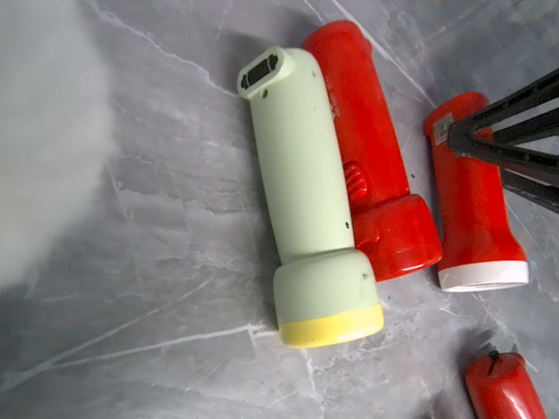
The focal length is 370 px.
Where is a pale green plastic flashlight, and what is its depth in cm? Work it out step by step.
Position in the image: (329, 311)
Edges: (281, 47), (334, 343)
Size in pixels = √((334 − 281)² + (343 − 47)²) = 301 px
Actual size ≈ 11.4 cm
Depth = focal length × actual size / size in pixels = 370 × 11.4 / 301 = 14.0 cm
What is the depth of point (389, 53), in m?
0.251
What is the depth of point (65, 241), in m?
0.135
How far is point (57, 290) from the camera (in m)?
0.132
